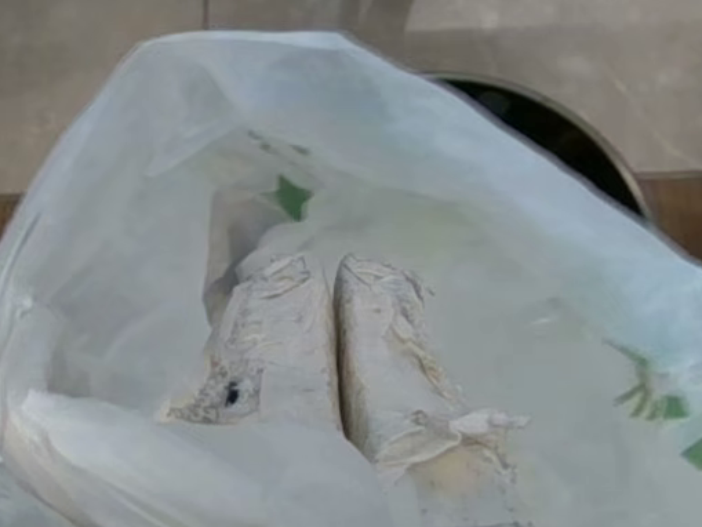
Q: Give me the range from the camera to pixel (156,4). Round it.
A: 82 cm
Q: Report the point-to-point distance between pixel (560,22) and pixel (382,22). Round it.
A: 16 cm
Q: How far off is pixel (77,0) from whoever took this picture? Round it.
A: 82 cm
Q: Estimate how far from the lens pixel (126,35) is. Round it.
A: 81 cm
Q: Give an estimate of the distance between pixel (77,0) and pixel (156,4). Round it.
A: 7 cm
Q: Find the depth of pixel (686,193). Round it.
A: 78 cm
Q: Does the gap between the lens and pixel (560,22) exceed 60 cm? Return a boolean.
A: true
